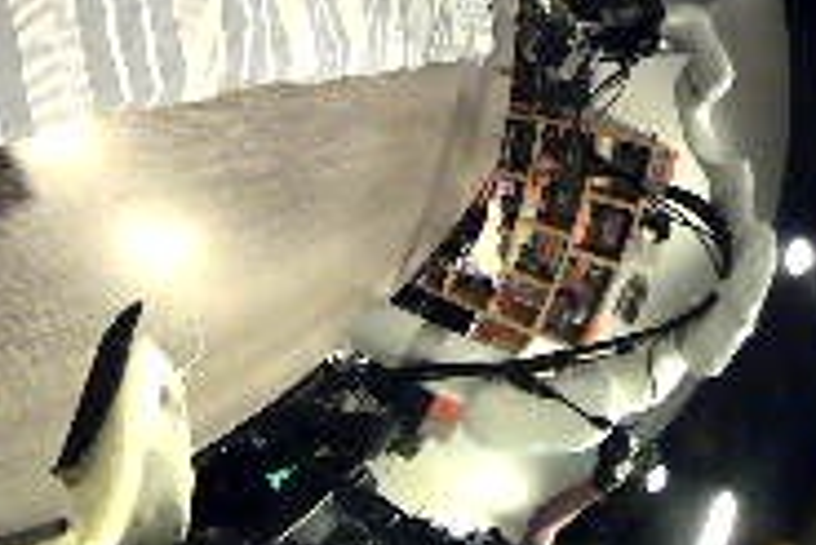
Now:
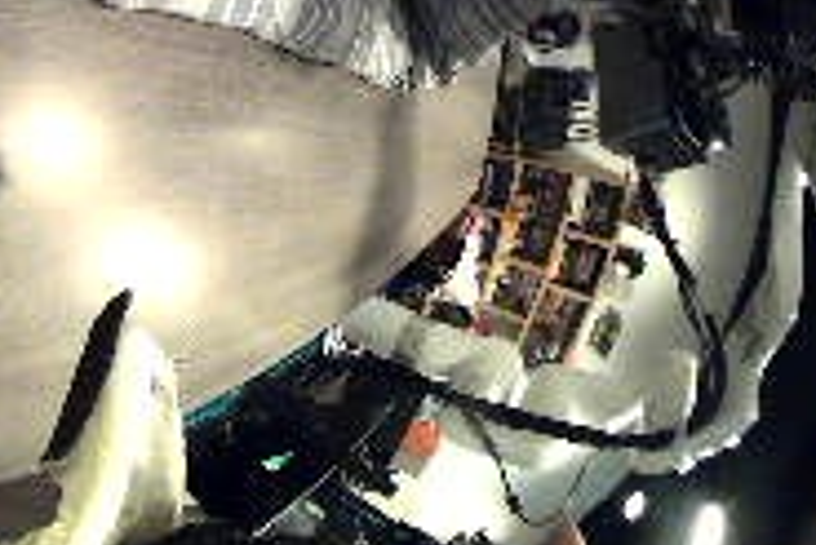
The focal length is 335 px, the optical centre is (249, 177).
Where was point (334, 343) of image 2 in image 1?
[343, 354]
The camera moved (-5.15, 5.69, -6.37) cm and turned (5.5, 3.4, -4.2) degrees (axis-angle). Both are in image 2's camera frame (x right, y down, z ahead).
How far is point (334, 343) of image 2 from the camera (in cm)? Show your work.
In image 1: (343, 354)
Lens distortion: too large to triangulate
Depth by eye ≈ 56.5 cm
